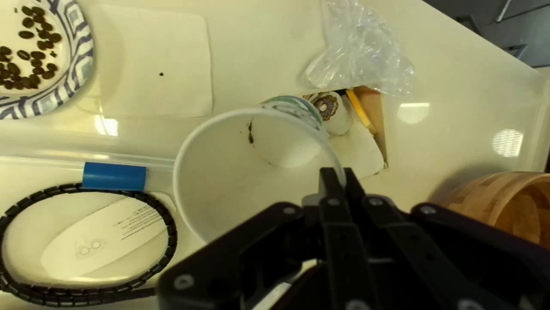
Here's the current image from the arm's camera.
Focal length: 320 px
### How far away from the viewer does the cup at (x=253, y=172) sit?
The camera is separated from the cup at (x=253, y=172) by 0.228 metres.

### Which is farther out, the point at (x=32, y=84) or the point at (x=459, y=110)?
Between the point at (x=32, y=84) and the point at (x=459, y=110), the object deeper in the scene is the point at (x=459, y=110).

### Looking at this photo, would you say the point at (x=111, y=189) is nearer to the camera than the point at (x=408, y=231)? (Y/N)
N

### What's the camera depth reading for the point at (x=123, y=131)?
Along the camera's viewing axis, the point at (x=123, y=131) is 0.371 metres out.

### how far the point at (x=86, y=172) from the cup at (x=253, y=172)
The cup at (x=253, y=172) lies at a distance from the point at (x=86, y=172) of about 0.210 metres.

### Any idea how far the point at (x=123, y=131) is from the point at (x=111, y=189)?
The Euclidean distance from the point at (x=123, y=131) to the point at (x=111, y=189) measures 0.068 metres.

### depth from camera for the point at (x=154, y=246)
From the lens, the point at (x=154, y=246) is about 0.398 metres away.

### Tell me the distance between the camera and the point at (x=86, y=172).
The range from the camera to the point at (x=86, y=172) is 0.331 metres.

